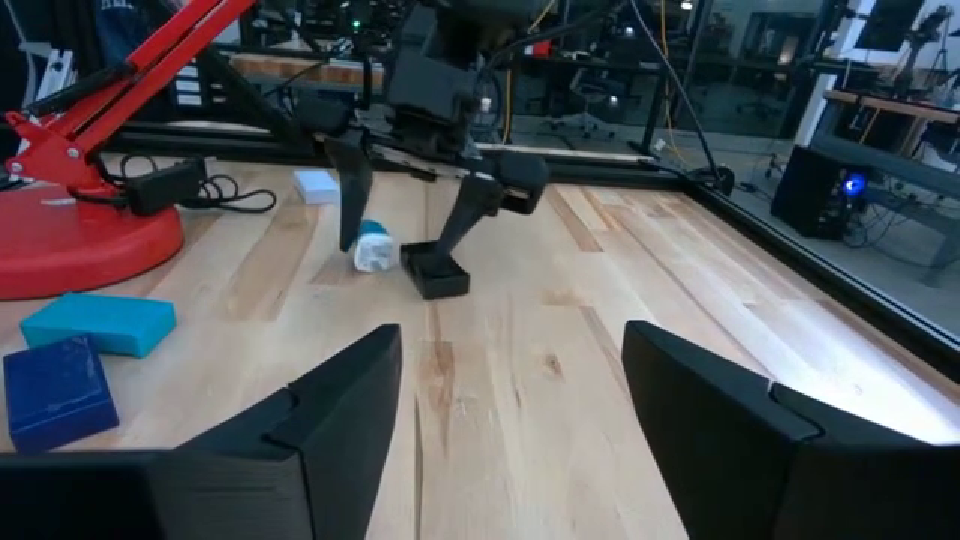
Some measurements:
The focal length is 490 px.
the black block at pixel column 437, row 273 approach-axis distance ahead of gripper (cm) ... 23.1
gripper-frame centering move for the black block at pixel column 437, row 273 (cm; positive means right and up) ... [-4.1, -7.2]
